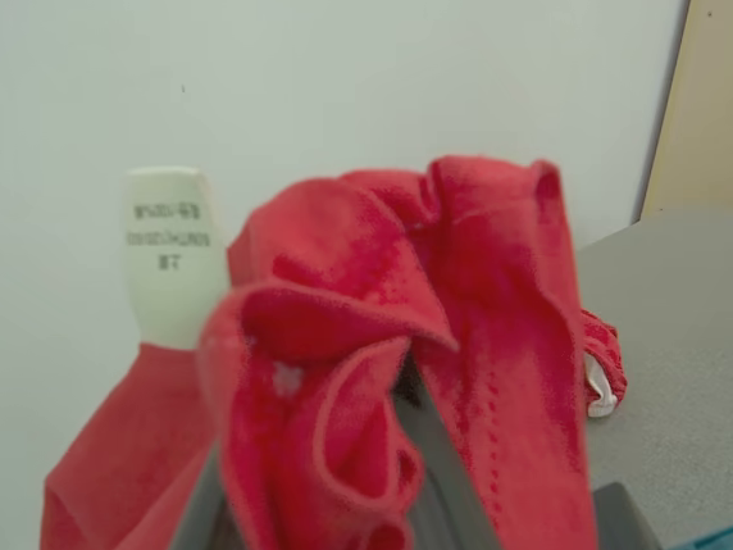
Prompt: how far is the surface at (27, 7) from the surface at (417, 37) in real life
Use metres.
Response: About 0.535 metres

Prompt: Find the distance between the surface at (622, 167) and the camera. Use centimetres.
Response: About 150.1 centimetres

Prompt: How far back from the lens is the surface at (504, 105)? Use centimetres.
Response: About 109.3 centimetres

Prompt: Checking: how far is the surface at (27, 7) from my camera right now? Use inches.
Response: About 20.3 inches

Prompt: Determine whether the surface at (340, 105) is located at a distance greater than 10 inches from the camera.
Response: Yes

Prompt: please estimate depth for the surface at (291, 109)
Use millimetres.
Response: About 763 millimetres

